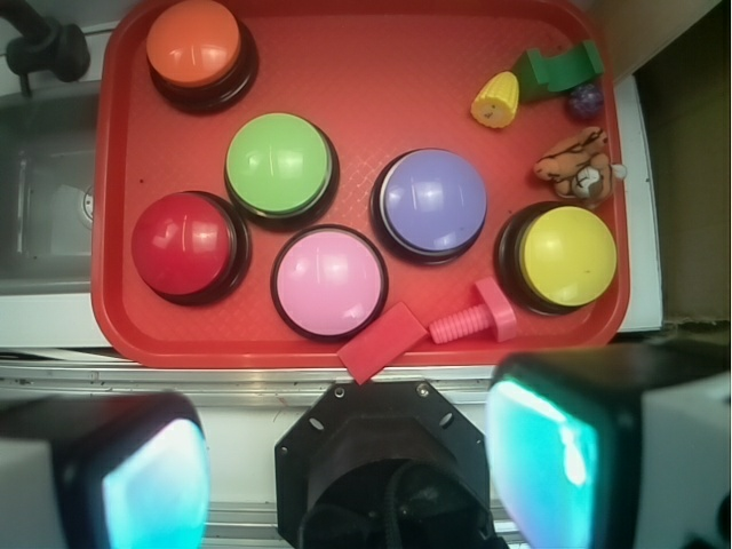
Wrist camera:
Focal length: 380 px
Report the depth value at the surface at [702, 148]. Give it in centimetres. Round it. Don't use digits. twenty-six centimetres
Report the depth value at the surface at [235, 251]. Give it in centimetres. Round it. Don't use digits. twenty-seven centimetres
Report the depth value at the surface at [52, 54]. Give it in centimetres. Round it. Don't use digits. twenty-six centimetres
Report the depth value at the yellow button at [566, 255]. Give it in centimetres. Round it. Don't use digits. twenty-five centimetres
